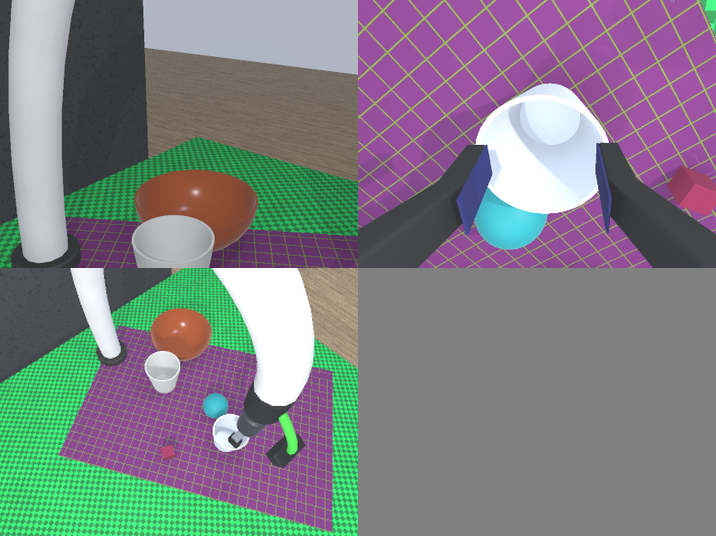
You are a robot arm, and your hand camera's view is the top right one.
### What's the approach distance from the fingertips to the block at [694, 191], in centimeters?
Approx. 9.0 cm

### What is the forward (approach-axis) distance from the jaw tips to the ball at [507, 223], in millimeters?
Approx. 61 mm

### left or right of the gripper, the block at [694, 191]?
Right

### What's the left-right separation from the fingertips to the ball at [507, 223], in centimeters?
3.6 cm left

